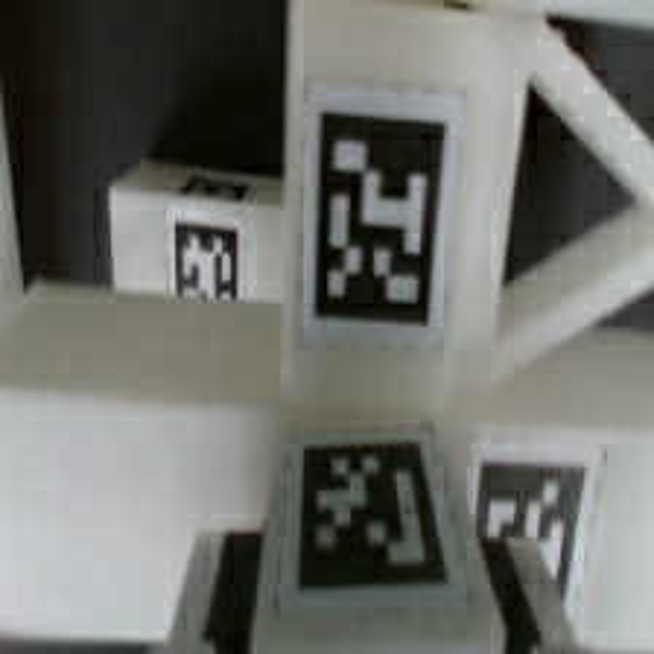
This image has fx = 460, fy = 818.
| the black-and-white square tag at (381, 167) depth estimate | 7.3 centimetres. |
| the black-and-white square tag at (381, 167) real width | 2.4 centimetres. |
